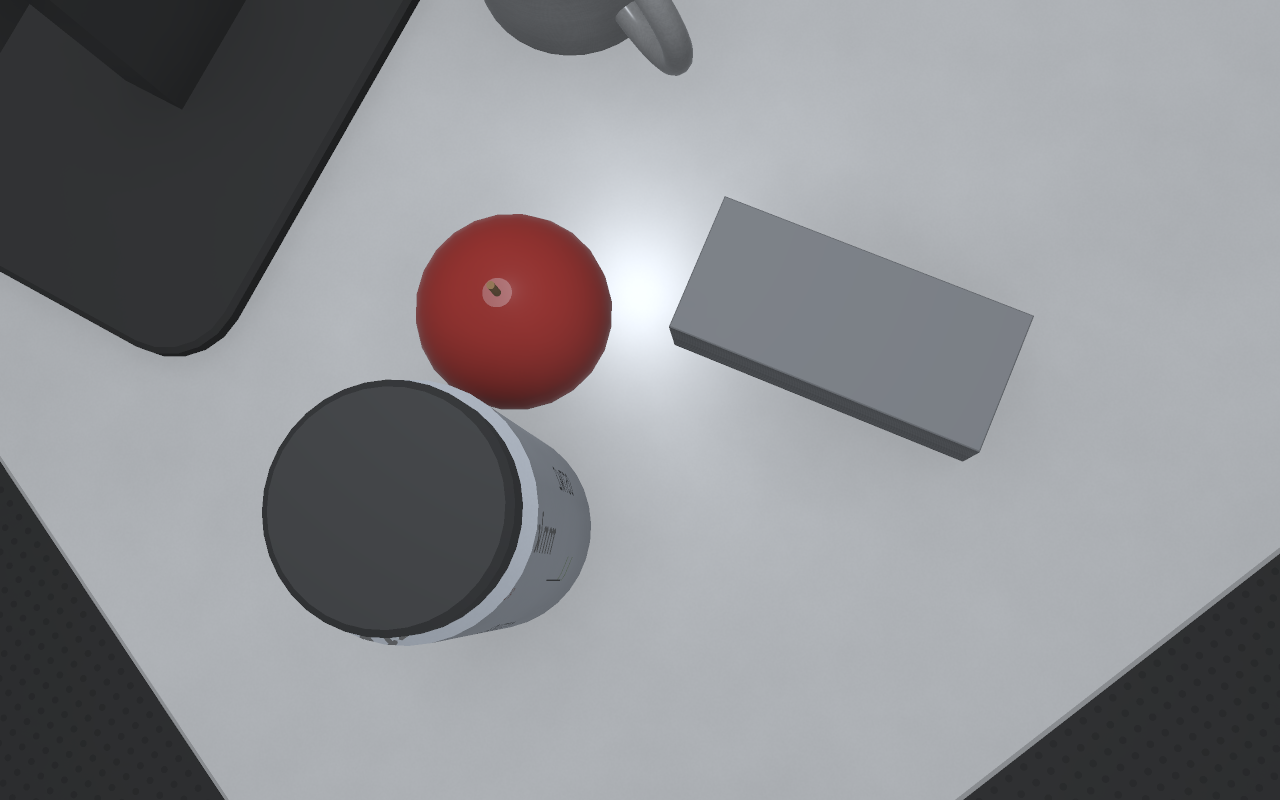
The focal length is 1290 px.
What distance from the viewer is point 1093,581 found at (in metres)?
0.428

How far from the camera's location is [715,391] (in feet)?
1.468

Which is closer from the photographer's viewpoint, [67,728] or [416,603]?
[416,603]

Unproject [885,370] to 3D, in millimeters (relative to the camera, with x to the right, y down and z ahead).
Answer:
(78, -9, 410)

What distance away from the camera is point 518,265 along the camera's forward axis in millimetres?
399

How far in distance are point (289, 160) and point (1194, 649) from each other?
98.3 cm

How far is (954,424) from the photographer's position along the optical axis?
40.6 cm

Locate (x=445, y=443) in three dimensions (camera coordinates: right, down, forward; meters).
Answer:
(-0.047, 0.011, 0.313)

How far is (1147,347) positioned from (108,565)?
368 millimetres

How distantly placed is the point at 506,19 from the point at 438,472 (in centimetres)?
20.9

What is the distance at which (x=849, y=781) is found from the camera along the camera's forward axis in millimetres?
426

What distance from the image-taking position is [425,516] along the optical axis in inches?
12.25

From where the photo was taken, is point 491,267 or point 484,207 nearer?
point 491,267

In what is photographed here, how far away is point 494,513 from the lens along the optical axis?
1.016ft

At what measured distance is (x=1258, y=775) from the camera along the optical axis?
1139mm

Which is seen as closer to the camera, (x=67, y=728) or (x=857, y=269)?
(x=857, y=269)

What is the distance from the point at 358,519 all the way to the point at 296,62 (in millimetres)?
223

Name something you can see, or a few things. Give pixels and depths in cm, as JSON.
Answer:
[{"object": "block", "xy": [849, 329], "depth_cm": 41.3}]
